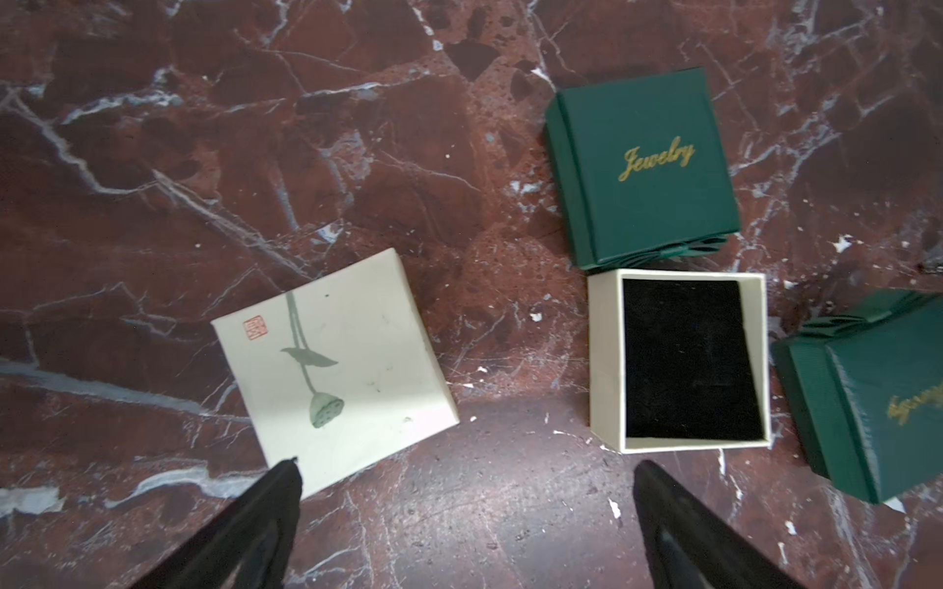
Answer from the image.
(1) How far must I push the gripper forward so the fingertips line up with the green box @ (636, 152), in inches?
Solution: 4.6 inches.
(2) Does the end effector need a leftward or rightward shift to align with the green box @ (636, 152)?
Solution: Right.
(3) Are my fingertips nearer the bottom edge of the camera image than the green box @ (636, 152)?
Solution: Yes.
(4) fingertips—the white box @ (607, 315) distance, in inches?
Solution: 4.5 inches.
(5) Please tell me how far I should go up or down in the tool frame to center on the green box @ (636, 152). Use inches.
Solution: Up by 2.8 inches.
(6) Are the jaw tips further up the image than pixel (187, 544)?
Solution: Yes.
